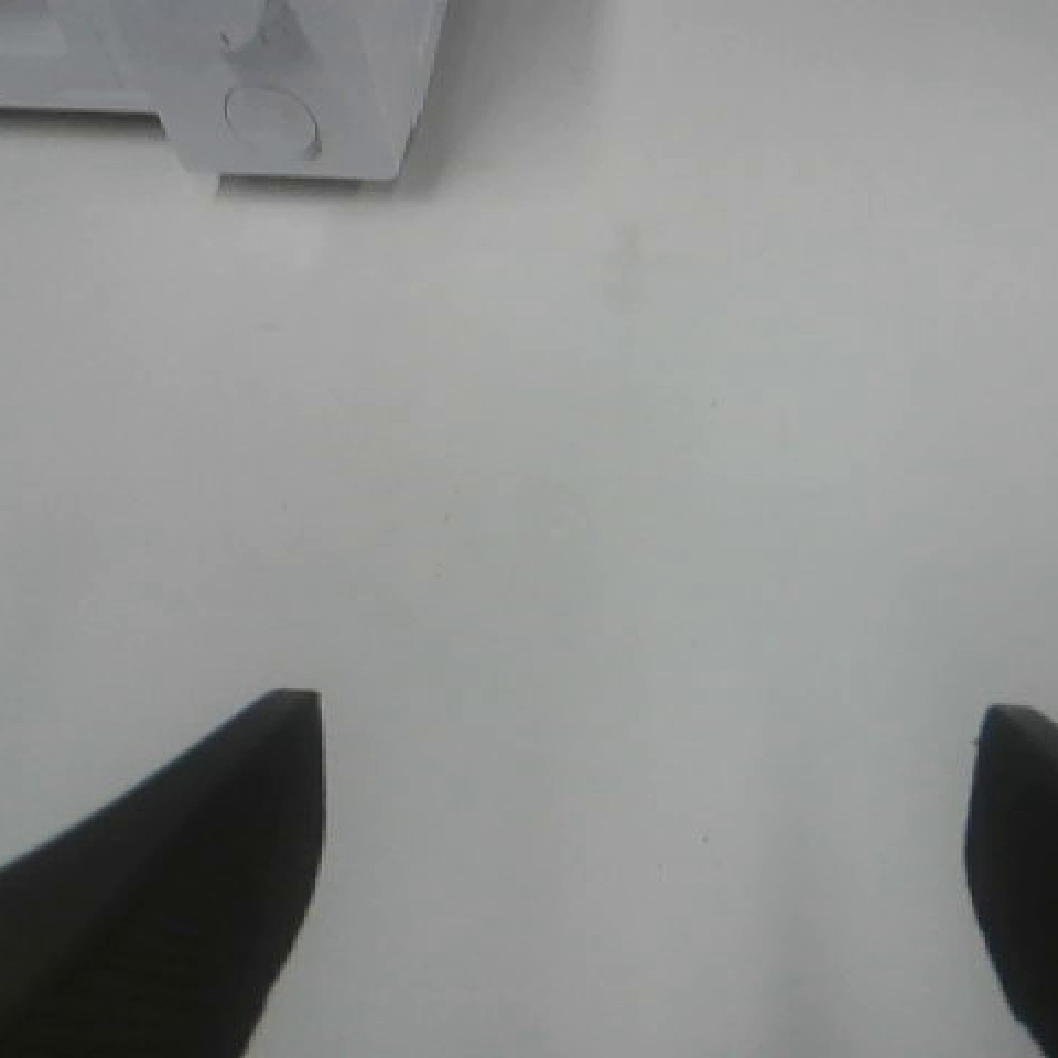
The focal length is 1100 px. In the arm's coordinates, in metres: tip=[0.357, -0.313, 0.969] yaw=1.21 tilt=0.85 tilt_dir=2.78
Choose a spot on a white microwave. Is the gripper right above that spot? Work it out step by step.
White microwave: at (263, 87)
Going straight down, the gripper lands at: (655, 990)
Gap right in the image ≈ -0.150 m
Gap up in the image ≈ 0.318 m
Image right, in the arm's axes = (cos(yaw), sin(yaw)) = (cos(1.21), sin(1.21)) = (0.353, 0.936)
Image up, in the arm's axes = (-sin(yaw), cos(yaw)) = (-0.936, 0.353)
Move = gap right × image right + gap up × image up = -0.150 × (0.353, 0.936) + 0.318 × (-0.936, 0.353) = (-0.351, -0.028) m
New position = tip + move = (0.357, -0.313) + (-0.351, -0.028) = (0.006, -0.341) m
Length of the move = √((-0.351)² + (-0.028)²) = 0.352 m
Lined up (within 0.02 m)? 0.352 ≥ 0.02, so no
